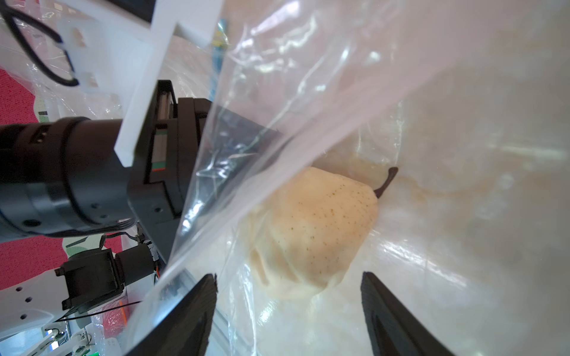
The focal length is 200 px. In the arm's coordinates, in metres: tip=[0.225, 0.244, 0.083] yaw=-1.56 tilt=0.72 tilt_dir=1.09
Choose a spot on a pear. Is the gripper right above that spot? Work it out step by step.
Pear: pixel (315, 227)
Going straight down, the gripper lands at: (297, 276)
Gap right in the picture ≈ 0.003 m
Gap up in the picture ≈ 0.022 m
Picture right, in the arm's axes = (cos(yaw), sin(yaw)) = (cos(-1.56), sin(-1.56)) = (0.011, -1.000)
Picture up, in the arm's axes = (-sin(yaw), cos(yaw)) = (1.000, 0.011)
Move = gap right × picture right + gap up × picture up = 0.003 × (0.011, -1.000) + 0.022 × (1.000, 0.011) = (0.022, -0.003) m
New position = tip + move = (0.225, 0.244) + (0.022, -0.003) = (0.247, 0.241) m
Length of the move = √(0.022² + (-0.003)²) = 0.022 m
Lined up (within 0.02 m)? 0.022 ≥ 0.02, so no
